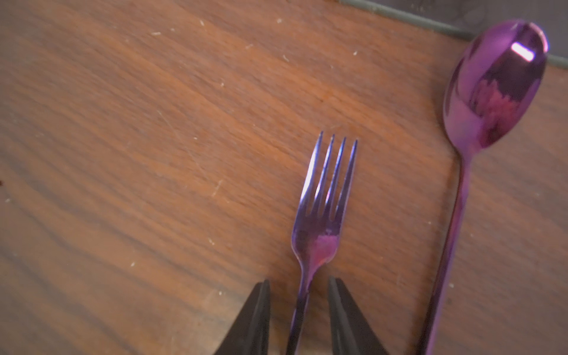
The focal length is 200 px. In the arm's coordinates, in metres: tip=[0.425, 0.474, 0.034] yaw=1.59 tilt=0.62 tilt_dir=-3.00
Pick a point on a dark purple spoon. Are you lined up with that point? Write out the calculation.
Dark purple spoon: pixel (494, 84)
Going straight down, the gripper lands at: (293, 291)
Offset right in the image: about 0.087 m
Offset up in the image: about 0.086 m
Image right, in the arm's axes = (cos(yaw), sin(yaw)) = (cos(1.59), sin(1.59)) = (-0.019, 1.000)
Image up, in the arm's axes = (-sin(yaw), cos(yaw)) = (-1.000, -0.019)
Move = offset right * image right + offset up * image up = 0.087 * (-0.019, 1.000) + 0.086 * (-1.000, -0.019) = (-0.088, 0.085) m
Goal = tip + move = (0.425, 0.474) + (-0.088, 0.085) = (0.337, 0.559) m
Distance to move = sqrt((-0.088)^2 + 0.085^2) = 0.122 m
Lined up (within 0.02 m)? 0.122 >= 0.02, so no
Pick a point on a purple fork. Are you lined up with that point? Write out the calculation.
Purple fork: pixel (316, 231)
Going straight down, the gripper lands at: (293, 291)
Offset right in the image: about 0.012 m
Offset up in the image: about 0.027 m
Image right, in the arm's axes = (cos(yaw), sin(yaw)) = (cos(1.59), sin(1.59)) = (-0.019, 1.000)
Image up, in the arm's axes = (-sin(yaw), cos(yaw)) = (-1.000, -0.019)
Move = offset right * image right + offset up * image up = 0.012 * (-0.019, 1.000) + 0.027 * (-1.000, -0.019) = (-0.027, 0.011) m
Goal = tip + move = (0.425, 0.474) + (-0.027, 0.011) = (0.398, 0.485) m
Distance to move = sqrt((-0.027)^2 + 0.011^2) = 0.029 m
Lined up (within 0.02 m)? 0.029 >= 0.02, so no
